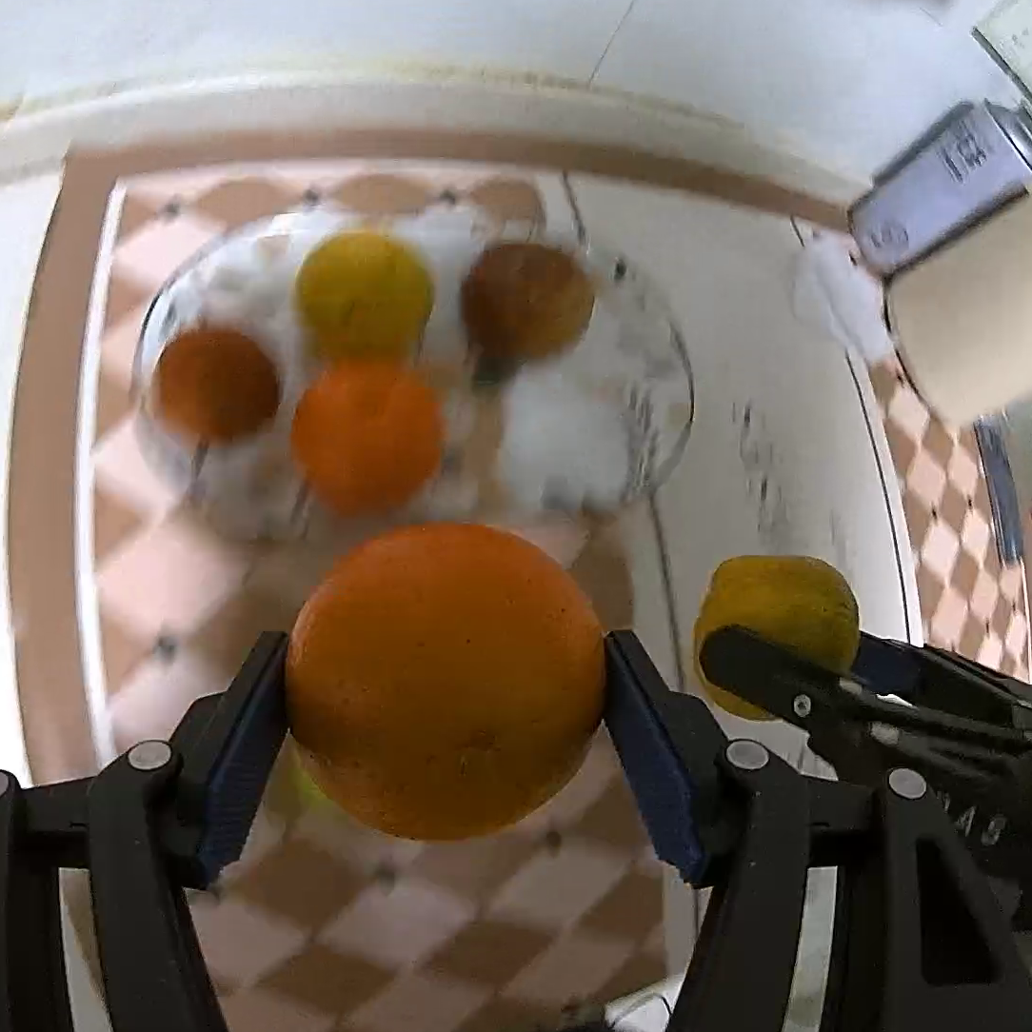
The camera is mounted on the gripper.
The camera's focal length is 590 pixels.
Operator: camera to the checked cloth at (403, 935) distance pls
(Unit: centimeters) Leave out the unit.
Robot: 23
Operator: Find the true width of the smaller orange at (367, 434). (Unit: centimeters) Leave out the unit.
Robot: 6
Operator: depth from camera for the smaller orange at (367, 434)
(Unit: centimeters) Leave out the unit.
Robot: 23
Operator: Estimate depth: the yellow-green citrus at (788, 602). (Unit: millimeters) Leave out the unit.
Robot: 154
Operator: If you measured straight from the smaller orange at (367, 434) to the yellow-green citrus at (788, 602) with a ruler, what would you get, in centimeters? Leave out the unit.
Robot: 17
